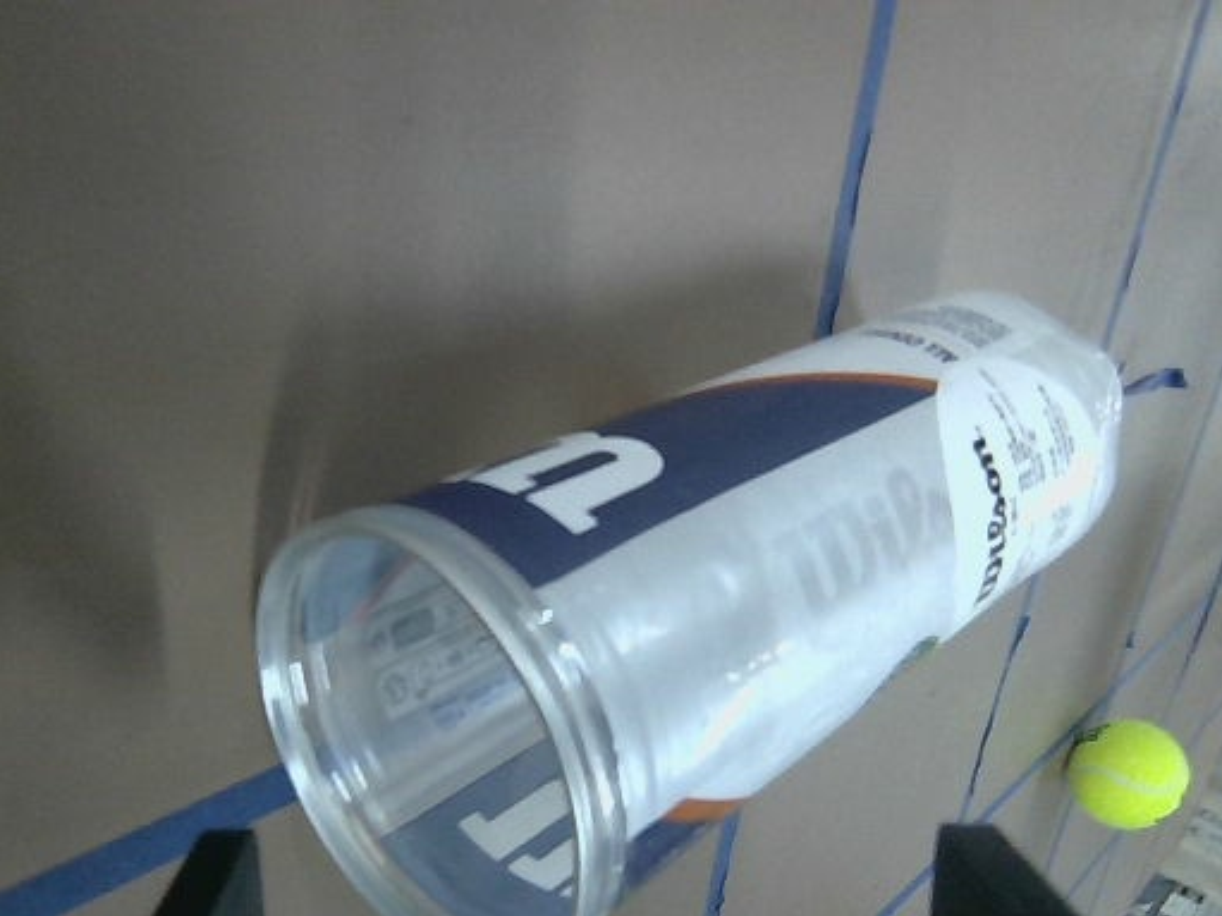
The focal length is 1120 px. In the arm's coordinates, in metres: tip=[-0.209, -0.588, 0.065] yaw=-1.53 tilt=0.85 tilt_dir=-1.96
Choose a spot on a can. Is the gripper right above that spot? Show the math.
Can: pixel (539, 663)
Going straight down, the gripper lands at: (595, 841)
Offset right in the picture ≈ -0.002 m
Offset up in the picture ≈ 0.028 m
Picture right, in the arm's axes = (cos(yaw), sin(yaw)) = (cos(-1.53), sin(-1.53)) = (0.041, -0.999)
Picture up, in the arm's axes = (-sin(yaw), cos(yaw)) = (0.999, 0.041)
Move = offset right * picture right + offset up * picture up = -0.002 * (0.041, -0.999) + 0.028 * (0.999, 0.041) = (0.028, 0.003) m
Goal = tip + move = (-0.209, -0.588) + (0.028, 0.003) = (-0.181, -0.585) m
Length of the move = sqrt(0.028^2 + 0.003^2) = 0.028 m
Lined up (within 0.02 m)? 0.028 >= 0.02, so no
